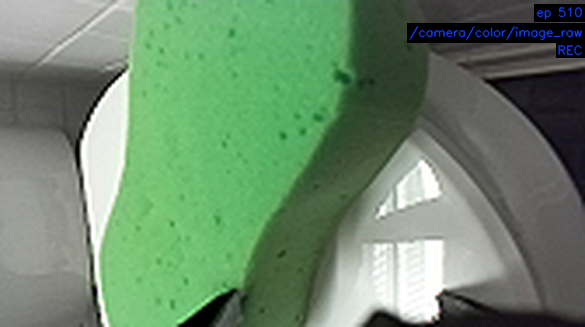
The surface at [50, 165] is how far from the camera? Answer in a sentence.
I'd estimate 47.1 centimeters.
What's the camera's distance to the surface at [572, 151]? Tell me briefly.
41.5 centimeters.
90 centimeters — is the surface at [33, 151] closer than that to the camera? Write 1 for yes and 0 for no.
1
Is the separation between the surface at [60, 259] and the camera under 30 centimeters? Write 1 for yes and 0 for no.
0
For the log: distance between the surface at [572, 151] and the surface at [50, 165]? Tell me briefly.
Around 76.5 centimeters, point to point.
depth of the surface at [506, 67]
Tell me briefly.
Somewhere near 39.1 centimeters.
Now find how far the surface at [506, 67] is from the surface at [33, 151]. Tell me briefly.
Approximately 68.5 centimeters.
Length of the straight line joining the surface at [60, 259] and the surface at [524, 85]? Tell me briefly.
Roughly 74.6 centimeters in a straight line.
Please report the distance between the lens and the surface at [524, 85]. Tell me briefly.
44.0 centimeters, roughly.
